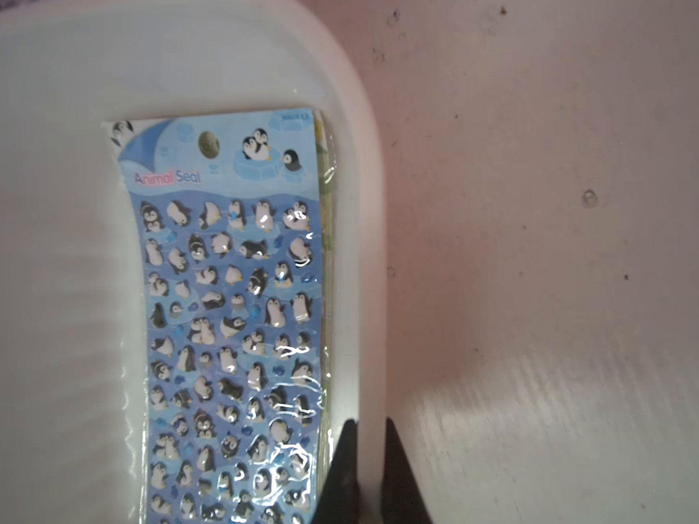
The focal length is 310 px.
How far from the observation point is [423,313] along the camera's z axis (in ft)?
0.421

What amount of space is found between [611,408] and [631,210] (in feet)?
0.226

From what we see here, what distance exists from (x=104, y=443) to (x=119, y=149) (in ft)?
0.421

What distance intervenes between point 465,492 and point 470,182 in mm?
121

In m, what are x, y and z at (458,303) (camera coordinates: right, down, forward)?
(0.045, 0.016, 0.124)

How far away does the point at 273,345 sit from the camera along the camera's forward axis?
13.6 centimetres

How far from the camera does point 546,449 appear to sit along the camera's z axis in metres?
0.116

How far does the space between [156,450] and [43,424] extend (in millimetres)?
46

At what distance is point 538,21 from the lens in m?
0.112

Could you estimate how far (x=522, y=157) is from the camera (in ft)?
0.378

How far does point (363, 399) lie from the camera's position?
0.077 meters

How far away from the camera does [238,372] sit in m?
0.141

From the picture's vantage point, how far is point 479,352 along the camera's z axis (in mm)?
123

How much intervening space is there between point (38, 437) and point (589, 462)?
227mm

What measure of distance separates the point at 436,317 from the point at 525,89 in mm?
90

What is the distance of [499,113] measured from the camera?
11.7cm

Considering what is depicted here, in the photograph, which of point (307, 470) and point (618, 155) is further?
point (307, 470)

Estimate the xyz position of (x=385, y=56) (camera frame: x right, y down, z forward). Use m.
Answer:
(0.015, -0.080, 0.128)

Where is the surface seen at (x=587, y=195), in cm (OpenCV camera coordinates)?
(8.9, -2.3, 10.9)

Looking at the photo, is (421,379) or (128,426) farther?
(128,426)

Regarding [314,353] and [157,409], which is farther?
[157,409]
